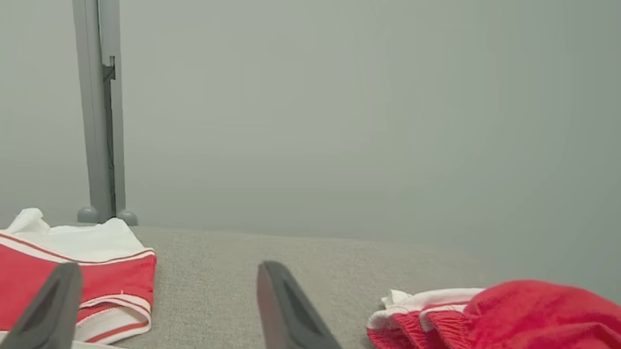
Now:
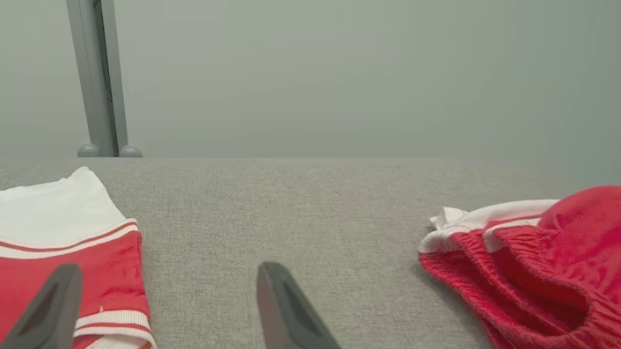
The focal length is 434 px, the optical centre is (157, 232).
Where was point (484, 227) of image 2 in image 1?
[420, 309]
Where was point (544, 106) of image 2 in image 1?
[503, 199]
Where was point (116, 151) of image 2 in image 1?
[113, 214]
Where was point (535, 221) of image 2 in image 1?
[461, 307]
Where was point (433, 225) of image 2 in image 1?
[383, 304]
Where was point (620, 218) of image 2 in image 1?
[532, 308]
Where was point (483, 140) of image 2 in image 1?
[449, 225]
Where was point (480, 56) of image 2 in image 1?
[444, 152]
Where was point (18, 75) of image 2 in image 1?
[29, 141]
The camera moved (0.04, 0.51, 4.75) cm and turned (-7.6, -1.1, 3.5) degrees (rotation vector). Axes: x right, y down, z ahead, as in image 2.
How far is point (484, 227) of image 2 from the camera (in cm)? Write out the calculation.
Match in image 1: (420, 309)
Lens distortion: too large to triangulate
Depth ≈ 23.6 cm
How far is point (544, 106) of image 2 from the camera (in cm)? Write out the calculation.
Match in image 1: (503, 199)
Lens distortion: too large to triangulate
Depth ≈ 60.9 cm
